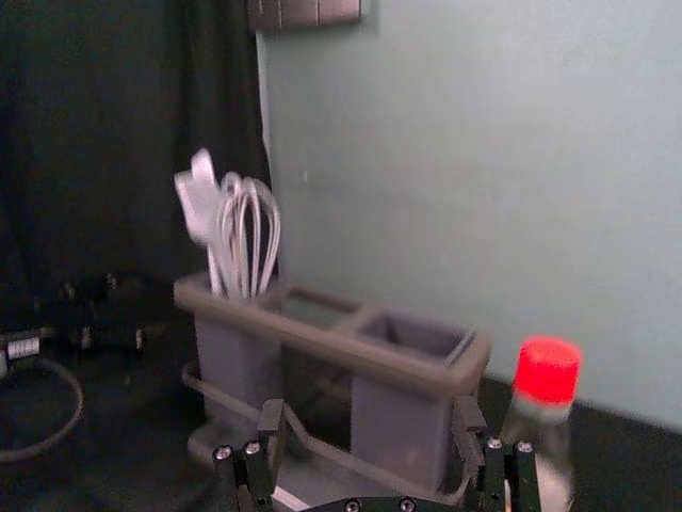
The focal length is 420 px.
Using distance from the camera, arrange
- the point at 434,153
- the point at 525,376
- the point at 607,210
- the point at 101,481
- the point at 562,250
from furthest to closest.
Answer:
the point at 434,153 → the point at 562,250 → the point at 607,210 → the point at 101,481 → the point at 525,376

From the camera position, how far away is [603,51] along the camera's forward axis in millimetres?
607

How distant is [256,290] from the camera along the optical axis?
12.67 inches

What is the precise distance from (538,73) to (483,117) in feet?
0.340

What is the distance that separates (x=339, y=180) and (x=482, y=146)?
0.299m

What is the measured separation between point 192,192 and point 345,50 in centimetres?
62.4

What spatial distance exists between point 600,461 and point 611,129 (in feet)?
1.593

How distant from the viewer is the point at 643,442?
393 millimetres

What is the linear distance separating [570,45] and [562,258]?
1.092ft

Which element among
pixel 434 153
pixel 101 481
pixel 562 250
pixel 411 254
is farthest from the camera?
pixel 411 254

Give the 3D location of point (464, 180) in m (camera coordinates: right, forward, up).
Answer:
(0.224, 0.758, 0.138)

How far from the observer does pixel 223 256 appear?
31.7 cm

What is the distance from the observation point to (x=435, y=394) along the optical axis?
0.722 feet

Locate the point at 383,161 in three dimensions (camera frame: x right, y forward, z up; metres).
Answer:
(0.085, 0.829, 0.188)

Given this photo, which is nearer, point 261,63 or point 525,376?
point 525,376

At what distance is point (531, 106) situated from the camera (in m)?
0.673

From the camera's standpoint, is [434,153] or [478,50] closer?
[478,50]

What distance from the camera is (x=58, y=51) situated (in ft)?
2.263

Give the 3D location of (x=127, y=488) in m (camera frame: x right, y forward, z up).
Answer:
(-0.174, 0.340, -0.189)

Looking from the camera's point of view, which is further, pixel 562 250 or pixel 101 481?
pixel 562 250

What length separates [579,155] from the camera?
25.85 inches

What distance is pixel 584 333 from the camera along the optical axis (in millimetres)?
719

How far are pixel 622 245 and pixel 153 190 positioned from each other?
2.806 ft
